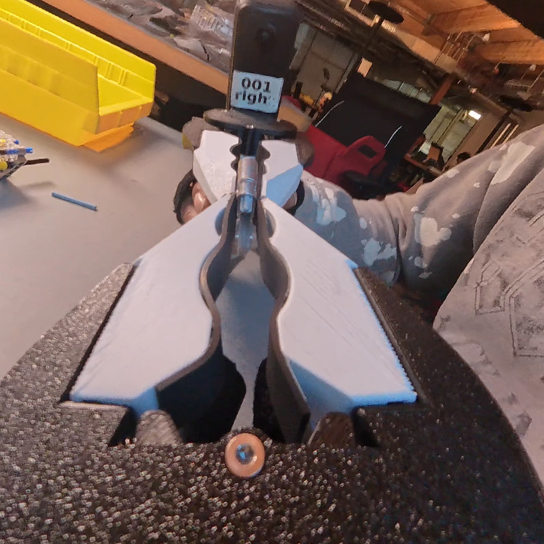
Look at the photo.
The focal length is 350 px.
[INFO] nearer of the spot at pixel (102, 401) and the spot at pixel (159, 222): spot at pixel (102, 401)
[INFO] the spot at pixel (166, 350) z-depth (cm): 7.4
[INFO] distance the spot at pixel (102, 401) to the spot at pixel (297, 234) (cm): 7.0
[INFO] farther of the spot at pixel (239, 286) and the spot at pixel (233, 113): spot at pixel (239, 286)
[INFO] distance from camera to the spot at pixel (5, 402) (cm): 6.2
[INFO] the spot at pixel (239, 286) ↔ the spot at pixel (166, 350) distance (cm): 26.0
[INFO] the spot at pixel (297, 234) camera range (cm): 11.0
